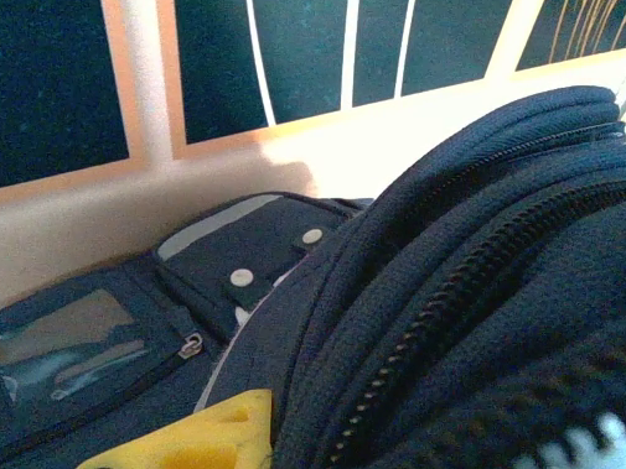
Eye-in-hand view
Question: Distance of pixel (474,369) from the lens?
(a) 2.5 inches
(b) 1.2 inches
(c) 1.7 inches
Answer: (a)

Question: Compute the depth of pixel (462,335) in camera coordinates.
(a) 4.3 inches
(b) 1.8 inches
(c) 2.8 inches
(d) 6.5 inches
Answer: (c)

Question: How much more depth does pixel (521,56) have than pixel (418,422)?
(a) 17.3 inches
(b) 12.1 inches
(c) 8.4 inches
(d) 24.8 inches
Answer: (a)

